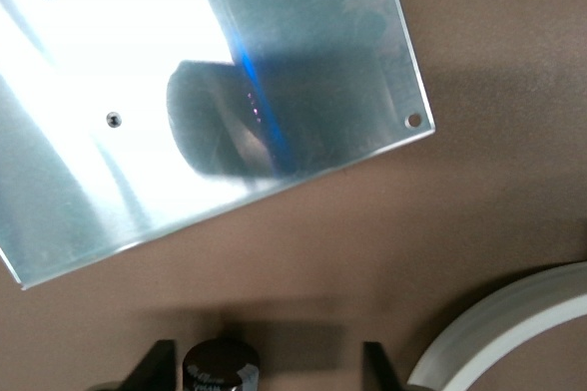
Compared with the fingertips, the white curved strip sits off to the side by 4.0 inches right.
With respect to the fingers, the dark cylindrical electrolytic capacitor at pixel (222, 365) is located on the left.
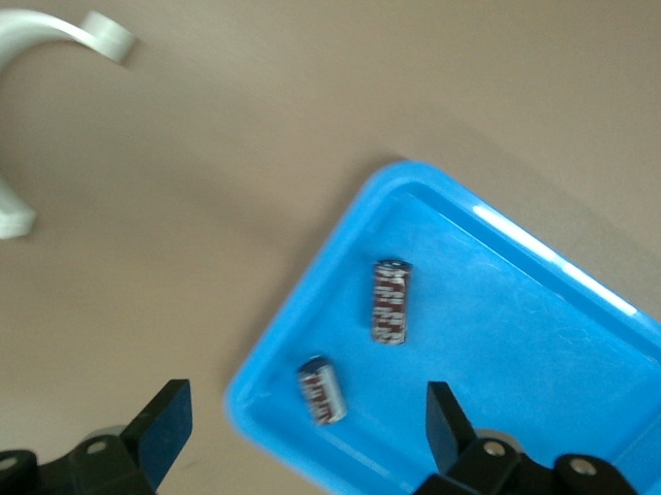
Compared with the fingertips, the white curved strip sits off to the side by 8.6 inches left.
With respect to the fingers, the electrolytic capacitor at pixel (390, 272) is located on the right.
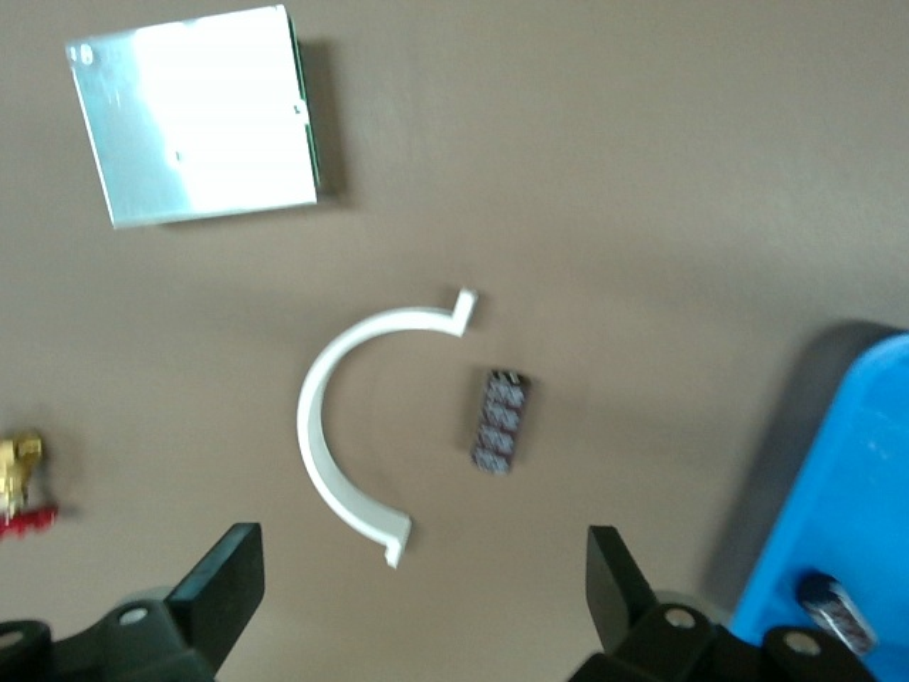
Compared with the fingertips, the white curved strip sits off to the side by 1.7 inches left.
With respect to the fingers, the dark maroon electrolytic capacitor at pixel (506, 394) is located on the right.
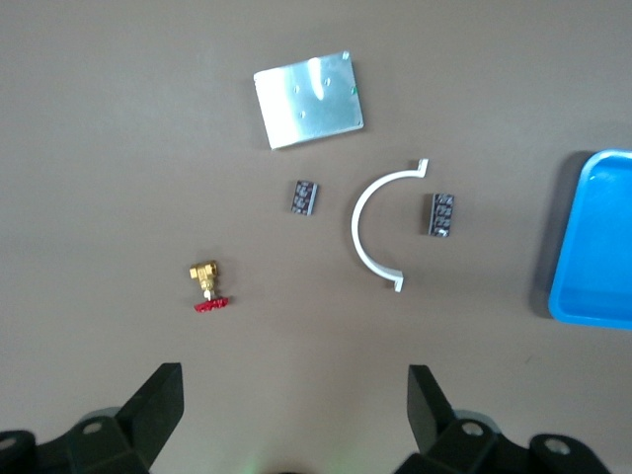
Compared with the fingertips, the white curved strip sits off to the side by 4.0 inches right.
